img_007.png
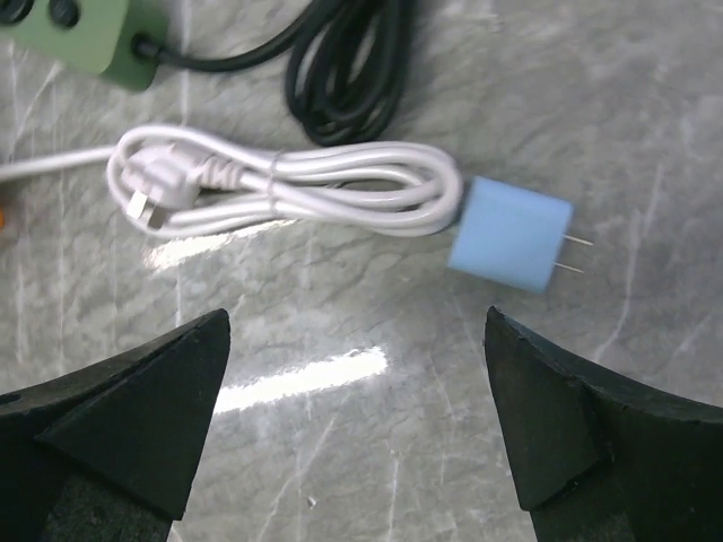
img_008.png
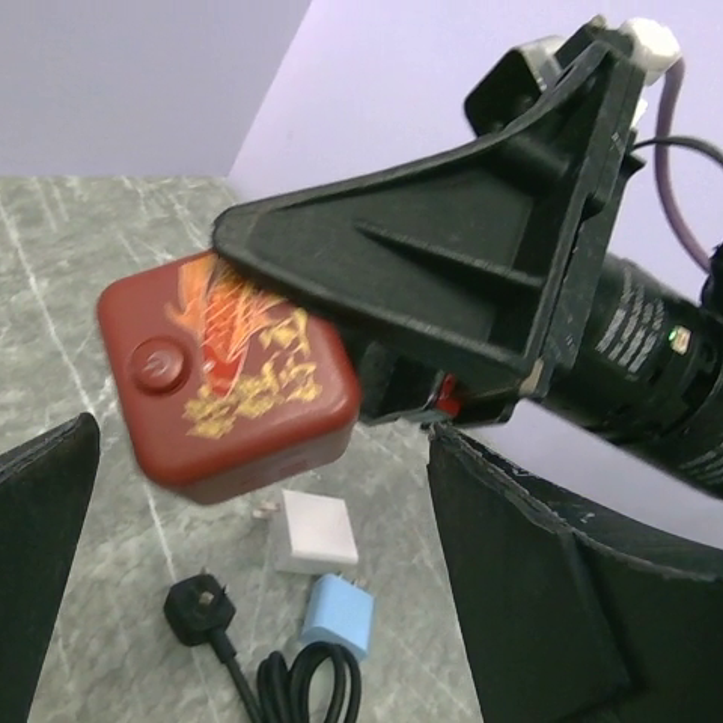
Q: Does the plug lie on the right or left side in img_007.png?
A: right
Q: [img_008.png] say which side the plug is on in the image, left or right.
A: left
